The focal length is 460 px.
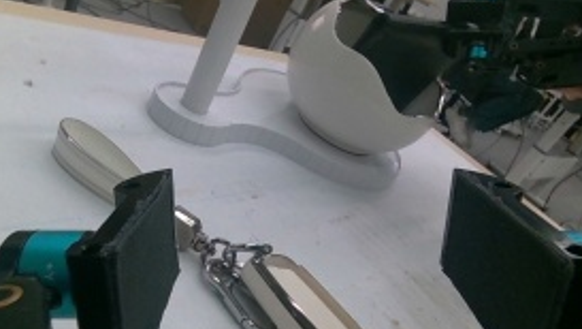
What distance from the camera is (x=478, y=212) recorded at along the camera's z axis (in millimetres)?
96

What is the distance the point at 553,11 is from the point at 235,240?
0.877 feet

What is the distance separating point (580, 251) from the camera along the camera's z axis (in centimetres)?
7.5

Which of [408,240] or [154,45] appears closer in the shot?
[408,240]

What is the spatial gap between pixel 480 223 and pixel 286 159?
0.870 feet

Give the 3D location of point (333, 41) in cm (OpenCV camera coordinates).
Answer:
(3.0, -8.8, 34.2)

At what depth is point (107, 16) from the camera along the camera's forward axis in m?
2.200

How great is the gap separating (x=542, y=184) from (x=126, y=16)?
2.512 metres

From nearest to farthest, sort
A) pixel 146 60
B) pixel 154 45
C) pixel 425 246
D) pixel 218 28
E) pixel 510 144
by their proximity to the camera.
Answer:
pixel 218 28
pixel 425 246
pixel 146 60
pixel 154 45
pixel 510 144

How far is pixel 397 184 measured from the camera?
0.426 m

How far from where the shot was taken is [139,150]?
0.269 meters

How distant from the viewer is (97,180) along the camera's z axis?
0.215 m

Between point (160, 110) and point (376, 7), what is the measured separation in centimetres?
19.6

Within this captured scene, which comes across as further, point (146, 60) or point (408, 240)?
point (146, 60)

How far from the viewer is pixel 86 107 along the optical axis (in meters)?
0.279

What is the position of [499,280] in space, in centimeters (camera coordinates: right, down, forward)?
(3.9, 2.2, 8.7)

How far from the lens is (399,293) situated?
0.920ft

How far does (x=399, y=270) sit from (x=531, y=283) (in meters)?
0.233

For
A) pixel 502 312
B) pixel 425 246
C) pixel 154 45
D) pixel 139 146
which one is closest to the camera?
pixel 502 312

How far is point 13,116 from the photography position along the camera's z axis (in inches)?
9.40

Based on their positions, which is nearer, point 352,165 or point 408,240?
point 408,240

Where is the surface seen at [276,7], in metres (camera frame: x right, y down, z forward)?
(-0.089, -0.893, 2.721)

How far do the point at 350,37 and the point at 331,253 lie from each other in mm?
186
